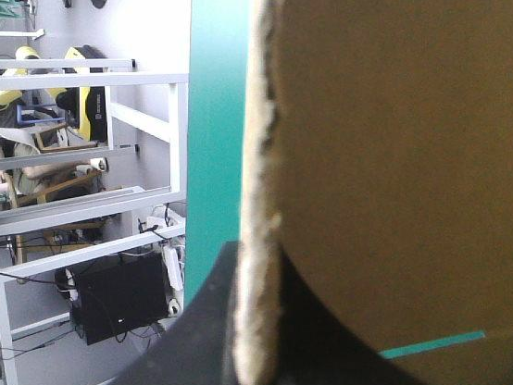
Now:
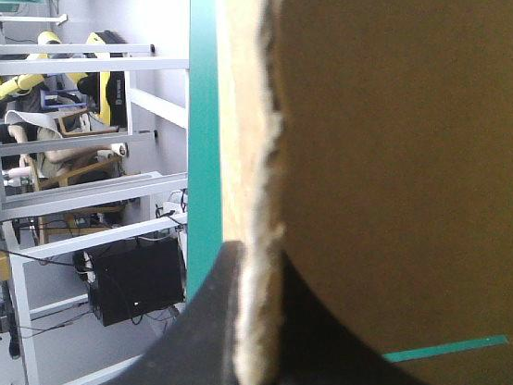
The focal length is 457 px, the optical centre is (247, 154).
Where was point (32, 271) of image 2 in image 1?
[12, 291]
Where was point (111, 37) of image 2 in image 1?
[90, 52]
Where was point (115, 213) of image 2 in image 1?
[94, 229]
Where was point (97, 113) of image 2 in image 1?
[76, 128]
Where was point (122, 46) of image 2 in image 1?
[102, 61]
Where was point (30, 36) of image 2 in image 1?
[5, 51]
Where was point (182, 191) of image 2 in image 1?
[166, 205]
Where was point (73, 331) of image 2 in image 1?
[54, 352]
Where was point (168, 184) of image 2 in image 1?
[150, 199]
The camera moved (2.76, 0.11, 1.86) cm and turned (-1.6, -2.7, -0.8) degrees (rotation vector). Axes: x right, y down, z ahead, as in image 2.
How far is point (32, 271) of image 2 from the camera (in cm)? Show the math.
Same point in image 1: (12, 291)
Lens distortion: small
Without the rotation = (12, 291) rotated by (1.6, 2.7, 0.8) degrees = (39, 271)
Shift in x = 39 - 32 = 7 px, too small to triangulate
Depth: about 254.8 cm
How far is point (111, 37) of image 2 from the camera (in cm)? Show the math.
Same point in image 1: (90, 52)
Lens distortion: small
Without the rotation = (90, 52) rotated by (1.6, 2.7, 0.8) degrees = (114, 38)
Shift in x = 114 - 111 = 3 px, too small to triangulate
Depth: about 369.8 cm
